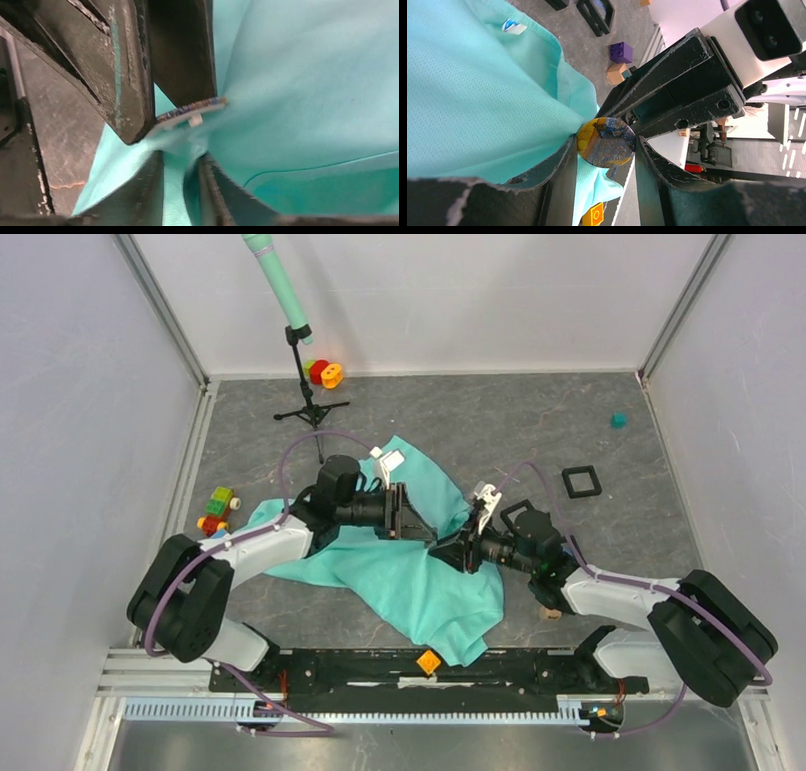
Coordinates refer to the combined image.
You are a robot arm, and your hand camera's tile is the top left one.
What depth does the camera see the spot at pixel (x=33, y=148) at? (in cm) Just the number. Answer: 35.2
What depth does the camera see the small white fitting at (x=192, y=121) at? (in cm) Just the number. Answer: 13.2
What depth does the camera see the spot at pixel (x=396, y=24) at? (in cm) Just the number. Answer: 20.4
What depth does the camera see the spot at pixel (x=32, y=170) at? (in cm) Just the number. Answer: 33.8
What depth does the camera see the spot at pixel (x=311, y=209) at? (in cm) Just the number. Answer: 21.8
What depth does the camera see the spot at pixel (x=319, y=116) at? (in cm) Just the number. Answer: 20.3
